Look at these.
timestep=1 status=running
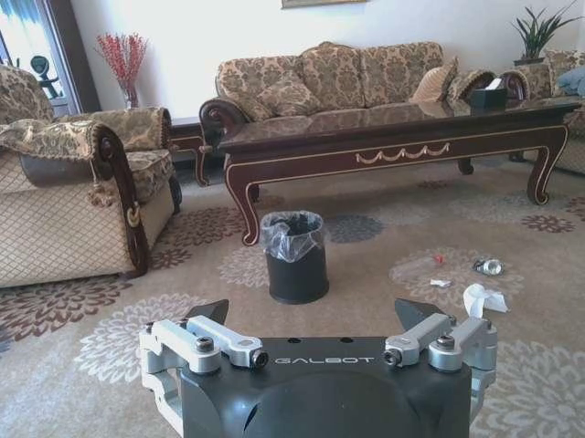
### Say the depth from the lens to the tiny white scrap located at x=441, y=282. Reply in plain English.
Estimated at 1.29m.

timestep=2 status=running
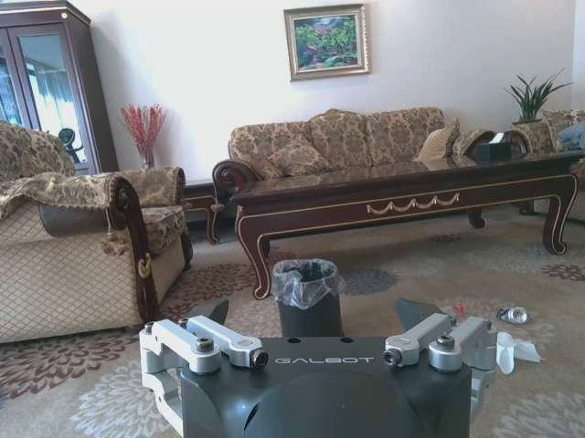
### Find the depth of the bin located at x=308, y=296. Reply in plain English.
1.12m or so.

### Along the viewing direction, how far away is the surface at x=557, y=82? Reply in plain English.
3.79m or so.

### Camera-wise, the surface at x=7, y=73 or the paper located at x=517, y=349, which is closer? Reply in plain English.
The paper located at x=517, y=349, by the look of it.

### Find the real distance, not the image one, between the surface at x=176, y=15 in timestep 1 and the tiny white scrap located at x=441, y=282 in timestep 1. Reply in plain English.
3.24m or so.

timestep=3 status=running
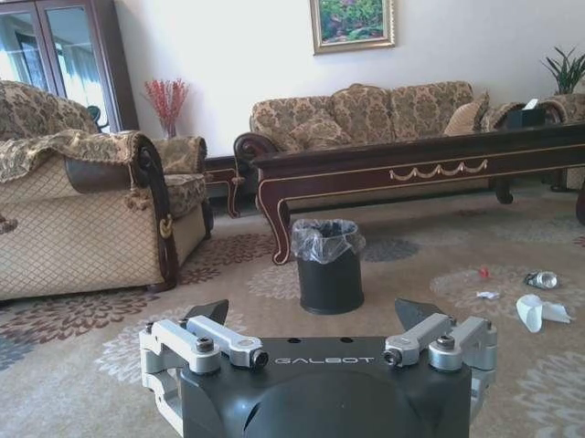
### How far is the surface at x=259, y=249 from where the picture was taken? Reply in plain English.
2.02m, roughly.

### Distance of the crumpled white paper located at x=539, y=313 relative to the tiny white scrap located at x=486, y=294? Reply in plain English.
approx 0.20m

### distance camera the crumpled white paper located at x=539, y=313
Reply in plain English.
Its depth is about 0.97m.

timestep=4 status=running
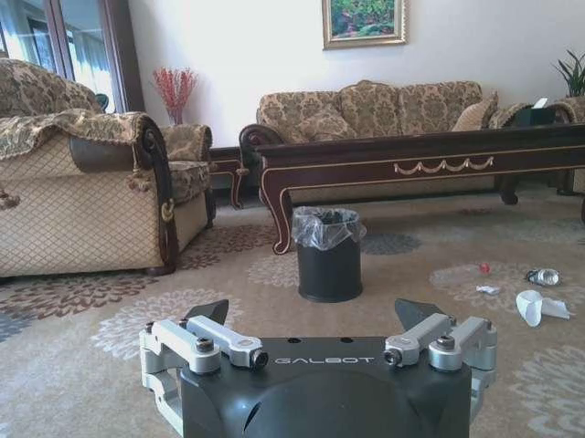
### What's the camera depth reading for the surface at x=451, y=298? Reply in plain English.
1.14m.

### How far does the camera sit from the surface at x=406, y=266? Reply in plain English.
About 1.45m from the camera.

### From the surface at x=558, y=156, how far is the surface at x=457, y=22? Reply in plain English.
Somewhere around 2.43m.

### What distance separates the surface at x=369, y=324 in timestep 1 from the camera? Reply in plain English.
It's about 1.13m away.

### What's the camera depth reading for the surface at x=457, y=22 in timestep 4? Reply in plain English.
Its depth is about 3.42m.

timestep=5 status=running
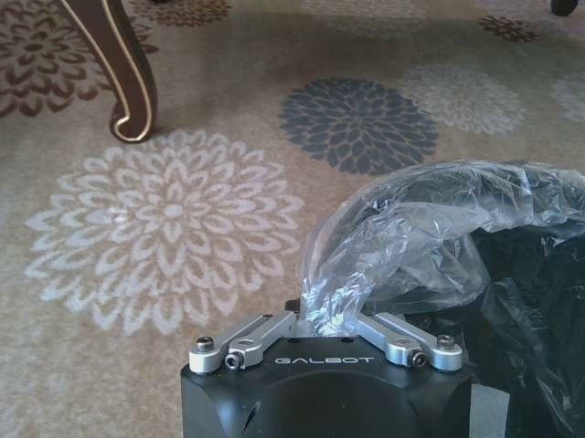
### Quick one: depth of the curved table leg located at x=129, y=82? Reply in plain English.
Its depth is about 0.63m.

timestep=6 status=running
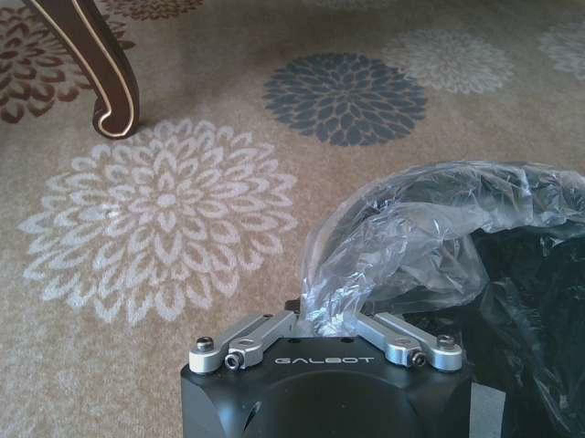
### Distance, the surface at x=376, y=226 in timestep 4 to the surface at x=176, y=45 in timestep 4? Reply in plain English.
Looks like 2.72m.

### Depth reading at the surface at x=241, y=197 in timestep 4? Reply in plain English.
3.05m.

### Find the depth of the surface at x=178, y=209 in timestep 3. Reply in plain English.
About 1.68m.

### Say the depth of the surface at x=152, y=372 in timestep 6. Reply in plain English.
Somewhere near 0.45m.

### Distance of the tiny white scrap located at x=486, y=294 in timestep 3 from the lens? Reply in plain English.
It's 1.17m away.

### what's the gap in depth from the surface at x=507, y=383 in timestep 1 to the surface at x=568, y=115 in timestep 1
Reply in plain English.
The surface at x=568, y=115 in timestep 1 sits 1.23m further back.

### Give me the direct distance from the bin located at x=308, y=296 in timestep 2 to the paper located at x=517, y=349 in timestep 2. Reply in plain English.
Close to 0.64m.

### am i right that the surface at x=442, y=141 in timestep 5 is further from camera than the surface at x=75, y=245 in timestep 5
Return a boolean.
True

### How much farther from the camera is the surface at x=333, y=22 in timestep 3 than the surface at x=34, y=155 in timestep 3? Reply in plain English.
2.19m behind.

